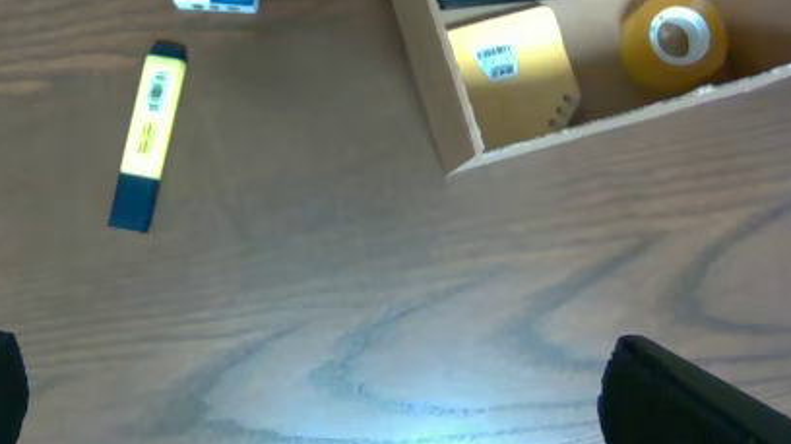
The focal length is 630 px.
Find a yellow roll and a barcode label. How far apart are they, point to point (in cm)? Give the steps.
Yellow roll: at (675, 37), depth ≈ 36.7 cm
Barcode label: at (493, 57), depth ≈ 37.4 cm
Offset in the image plane ≈ 10.6 cm
Depth offset = 37.4 - 36.7 = 0.7 cm
Distance = sqrt(offset in the image plane^2 + depth offset^2) = sqrt(10.6^2 + 0.7^2) = 10.6 cm
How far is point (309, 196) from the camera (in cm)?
38.6
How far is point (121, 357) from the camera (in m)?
0.379
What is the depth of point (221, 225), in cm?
38.6
